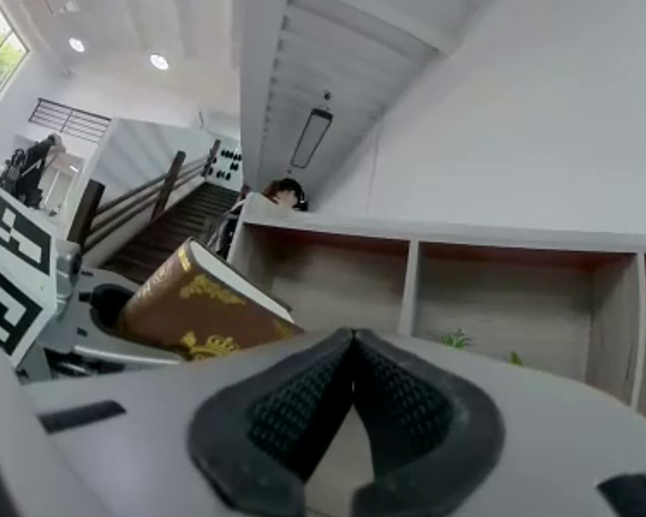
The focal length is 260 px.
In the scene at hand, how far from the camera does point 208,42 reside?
10.758 ft

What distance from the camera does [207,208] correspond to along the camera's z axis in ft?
16.547

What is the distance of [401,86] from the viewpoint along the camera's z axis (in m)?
1.740

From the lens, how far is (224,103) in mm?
5386

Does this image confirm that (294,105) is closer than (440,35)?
No

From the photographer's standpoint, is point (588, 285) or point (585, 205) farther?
point (585, 205)

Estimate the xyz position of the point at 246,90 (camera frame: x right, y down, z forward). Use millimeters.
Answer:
(-729, -1460, 1982)

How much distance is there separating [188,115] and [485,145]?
7.419 m

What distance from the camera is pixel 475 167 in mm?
879

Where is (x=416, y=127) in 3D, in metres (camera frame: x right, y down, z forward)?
(0.583, -0.815, 1.416)

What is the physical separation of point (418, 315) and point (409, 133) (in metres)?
1.450

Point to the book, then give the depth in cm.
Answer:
(196, 308), 21.3 cm

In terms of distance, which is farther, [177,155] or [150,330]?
[177,155]

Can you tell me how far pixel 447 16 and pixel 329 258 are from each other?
1684mm

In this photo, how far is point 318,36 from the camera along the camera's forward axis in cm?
145.0

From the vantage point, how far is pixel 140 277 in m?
3.039

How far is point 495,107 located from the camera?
77.8cm

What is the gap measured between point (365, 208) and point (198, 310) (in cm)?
188.7
